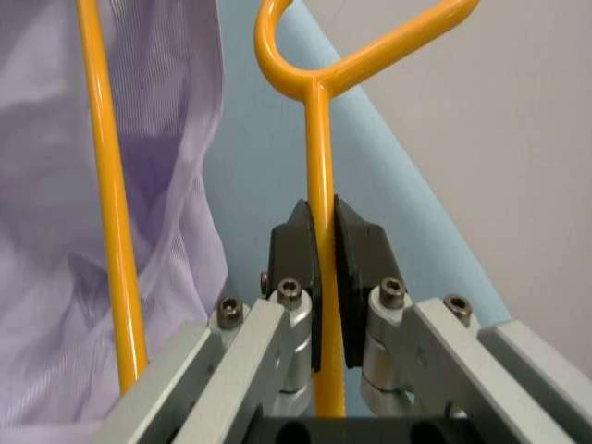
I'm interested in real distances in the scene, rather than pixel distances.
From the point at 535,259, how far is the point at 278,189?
0.50 meters

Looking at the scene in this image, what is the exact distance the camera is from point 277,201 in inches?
23.19

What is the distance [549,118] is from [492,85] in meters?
0.10

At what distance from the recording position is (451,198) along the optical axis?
604 mm

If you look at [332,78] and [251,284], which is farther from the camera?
[251,284]

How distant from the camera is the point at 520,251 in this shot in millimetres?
571

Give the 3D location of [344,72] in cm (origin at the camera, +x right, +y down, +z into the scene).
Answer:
(2.5, -5.4, 14.5)

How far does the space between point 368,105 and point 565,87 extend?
334mm

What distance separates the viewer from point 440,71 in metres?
0.59

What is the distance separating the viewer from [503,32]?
0.54m

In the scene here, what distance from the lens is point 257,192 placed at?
0.60 m

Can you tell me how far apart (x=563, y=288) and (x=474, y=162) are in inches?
9.25

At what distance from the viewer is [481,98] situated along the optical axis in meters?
0.57

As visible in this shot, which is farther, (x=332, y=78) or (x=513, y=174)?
(x=513, y=174)

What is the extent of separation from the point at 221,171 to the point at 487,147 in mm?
523

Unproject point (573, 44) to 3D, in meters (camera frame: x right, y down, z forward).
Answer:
(0.475, -0.227, 0.509)

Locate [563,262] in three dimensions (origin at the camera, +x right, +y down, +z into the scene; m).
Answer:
(0.497, 0.054, 0.548)

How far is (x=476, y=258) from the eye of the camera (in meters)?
0.60

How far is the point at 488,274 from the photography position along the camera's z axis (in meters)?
0.59

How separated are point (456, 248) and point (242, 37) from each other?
0.50 m

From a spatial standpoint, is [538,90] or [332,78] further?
[538,90]
